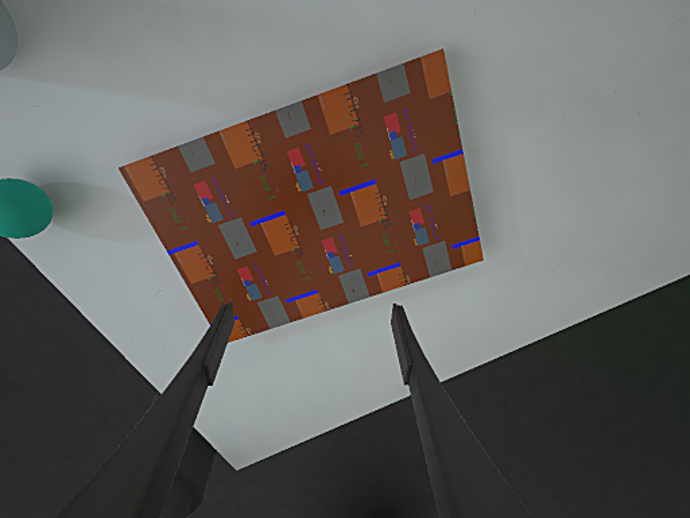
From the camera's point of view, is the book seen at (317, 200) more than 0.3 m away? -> No
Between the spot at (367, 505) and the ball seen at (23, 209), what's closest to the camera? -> The ball seen at (23, 209)
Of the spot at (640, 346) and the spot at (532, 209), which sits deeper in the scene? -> The spot at (640, 346)
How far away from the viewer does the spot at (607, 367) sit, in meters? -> 1.5 m
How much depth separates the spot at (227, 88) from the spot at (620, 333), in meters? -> 1.2 m
